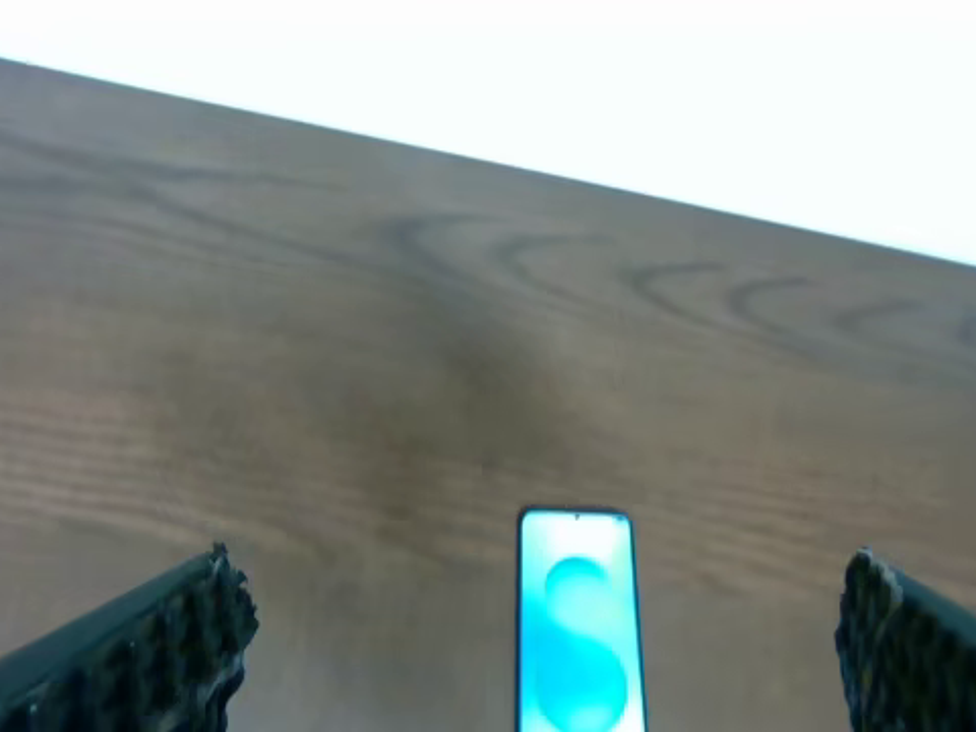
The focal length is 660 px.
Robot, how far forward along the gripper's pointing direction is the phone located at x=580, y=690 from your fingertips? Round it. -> 19 cm
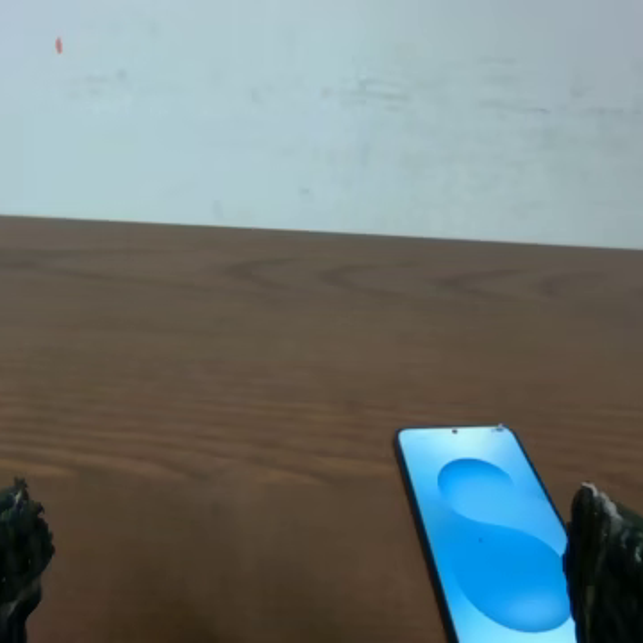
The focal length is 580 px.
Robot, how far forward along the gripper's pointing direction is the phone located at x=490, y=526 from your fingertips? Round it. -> 15 cm
